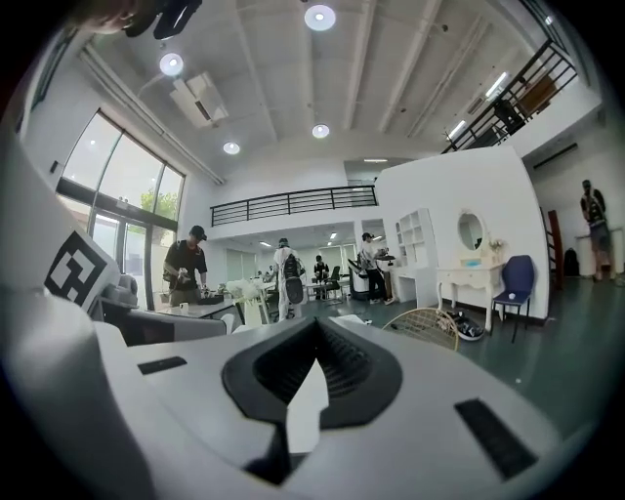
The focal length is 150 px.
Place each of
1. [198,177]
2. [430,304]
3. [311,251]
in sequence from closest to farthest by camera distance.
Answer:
[430,304], [198,177], [311,251]

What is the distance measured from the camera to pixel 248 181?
4.893 meters

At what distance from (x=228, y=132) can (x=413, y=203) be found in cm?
606.8

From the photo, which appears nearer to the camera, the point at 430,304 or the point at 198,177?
the point at 430,304

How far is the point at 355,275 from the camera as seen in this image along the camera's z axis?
141.48 inches

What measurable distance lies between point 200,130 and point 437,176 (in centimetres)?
665.9

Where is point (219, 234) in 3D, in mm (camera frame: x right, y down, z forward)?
(-3323, -431, 4562)

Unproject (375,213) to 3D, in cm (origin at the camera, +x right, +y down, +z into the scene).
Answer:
(186.7, -105.8, 434.2)

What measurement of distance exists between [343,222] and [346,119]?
391.6cm

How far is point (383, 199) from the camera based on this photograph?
402.2 centimetres

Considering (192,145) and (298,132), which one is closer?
(192,145)

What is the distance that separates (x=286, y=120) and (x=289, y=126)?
0.271m

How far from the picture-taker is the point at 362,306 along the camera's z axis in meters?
3.057

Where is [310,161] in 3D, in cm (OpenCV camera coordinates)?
(-19.5, -309.6, 488.3)

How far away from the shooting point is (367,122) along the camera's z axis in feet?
14.683

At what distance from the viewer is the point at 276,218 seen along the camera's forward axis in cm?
455.5

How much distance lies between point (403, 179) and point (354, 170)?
3.455 m

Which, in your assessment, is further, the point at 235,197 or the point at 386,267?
the point at 235,197

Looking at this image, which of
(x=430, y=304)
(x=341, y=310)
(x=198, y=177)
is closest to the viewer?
(x=430, y=304)

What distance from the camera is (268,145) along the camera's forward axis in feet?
16.281

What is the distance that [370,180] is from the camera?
6257mm

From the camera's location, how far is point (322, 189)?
4.686 m

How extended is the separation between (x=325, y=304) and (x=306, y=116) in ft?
19.684
